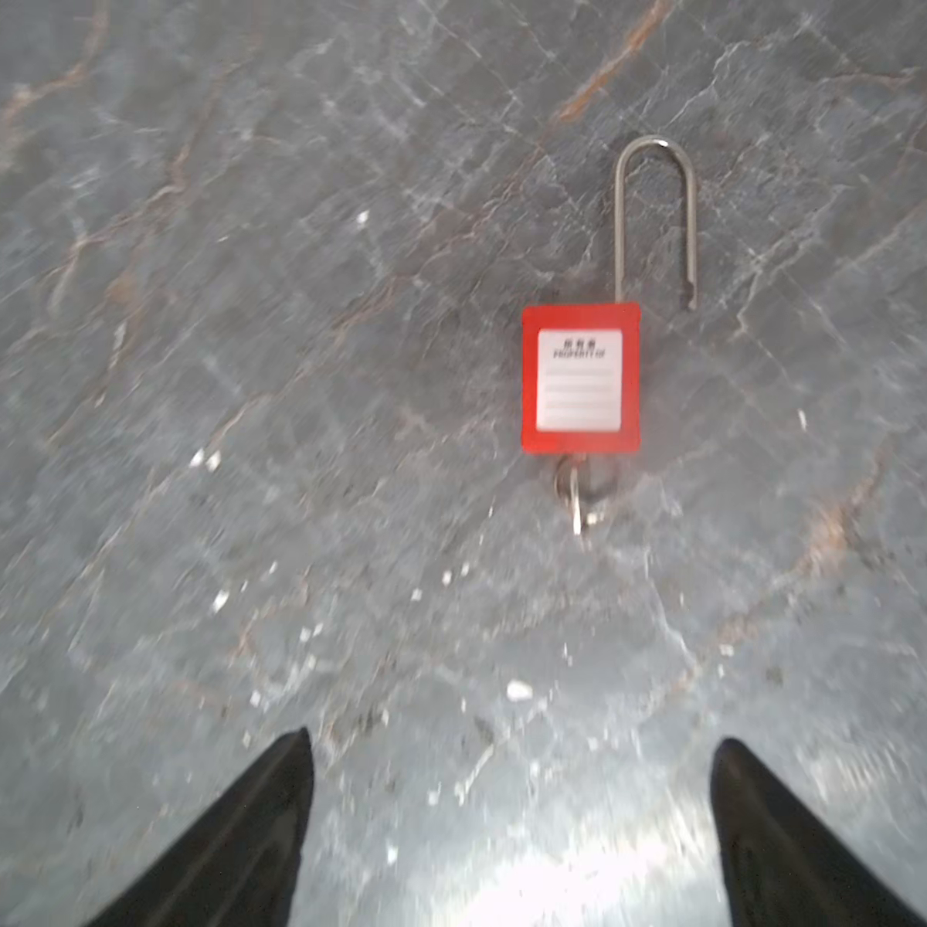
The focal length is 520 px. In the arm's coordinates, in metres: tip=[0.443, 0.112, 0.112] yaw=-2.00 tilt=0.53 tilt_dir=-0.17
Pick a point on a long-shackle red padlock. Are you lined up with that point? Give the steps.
Long-shackle red padlock: at (583, 376)
Where the gripper would land: (545, 620)
Offset right in the picture: about 0.014 m
Offset up in the picture: about 0.079 m
Picture right, in the arm's axes = (cos(yaw), sin(yaw)) = (cos(-2.00), sin(-2.00)) = (-0.416, -0.909)
Picture up, in the arm's axes = (-sin(yaw), cos(yaw)) = (0.909, -0.416)
Move = offset right * picture right + offset up * picture up = 0.014 * (-0.416, -0.909) + 0.079 * (0.909, -0.416) = (0.066, -0.046) m
Target = tip + move = (0.443, 0.112) + (0.066, -0.046) = (0.509, 0.066) m
Length of the move = sqrt(0.066^2 + (-0.046)^2) = 0.080 m
Lined up (within 0.02 m)? 0.080 >= 0.02, so no
